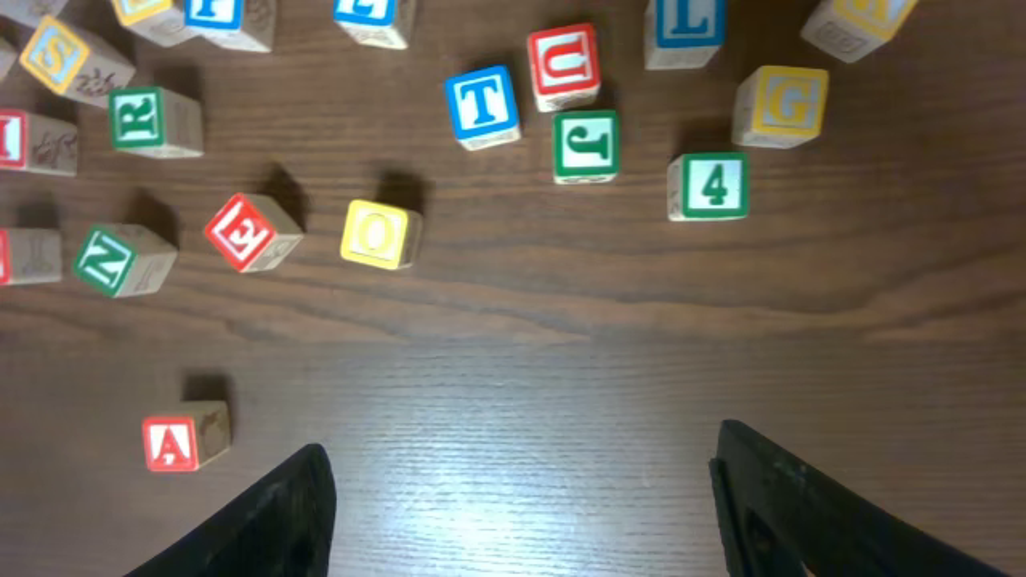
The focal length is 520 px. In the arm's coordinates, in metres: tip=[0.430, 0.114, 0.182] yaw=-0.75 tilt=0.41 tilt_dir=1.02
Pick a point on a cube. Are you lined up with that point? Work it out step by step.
Cube: pixel (707, 177)
Spot straight below the gripper: (540, 341)
Gap right in the image ≈ 0.078 m
Gap up in the image ≈ 0.082 m
Image right, in the arm's axes = (cos(yaw), sin(yaw)) = (cos(-0.75), sin(-0.75)) = (0.732, -0.682)
Image up, in the arm's axes = (-sin(yaw), cos(yaw)) = (0.682, 0.732)
Move = gap right × image right + gap up × image up = 0.078 × (0.732, -0.682) + 0.082 × (0.682, 0.732) = (0.113, 0.007) m
Goal = tip + move = (0.430, 0.114) + (0.113, 0.007) = (0.543, 0.121) m
Distance to move = √(0.113² + 0.007²) = 0.113 m
Lined up (within 0.02 m)? 0.113 ≥ 0.02, so no
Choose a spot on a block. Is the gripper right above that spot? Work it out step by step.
Block: pixel (254, 233)
Spot straight below the gripper: (540, 341)
Gap right in the image ≈ -0.144 m
Gap up in the image ≈ 0.057 m
Image right, in the arm's axes = (cos(yaw), sin(yaw)) = (cos(-0.75), sin(-0.75)) = (0.732, -0.682)
Image up, in the arm's axes = (-sin(yaw), cos(yaw)) = (0.682, 0.732)
Move = gap right × image right + gap up × image up = -0.144 × (0.732, -0.682) + 0.057 × (0.682, 0.732) = (-0.067, 0.140) m
Goal = tip + move = (0.430, 0.114) + (-0.067, 0.140) = (0.363, 0.254) m
Distance to move = √((-0.067)² + 0.140²) = 0.155 m
Lined up (within 0.02 m)? 0.155 ≥ 0.02, so no
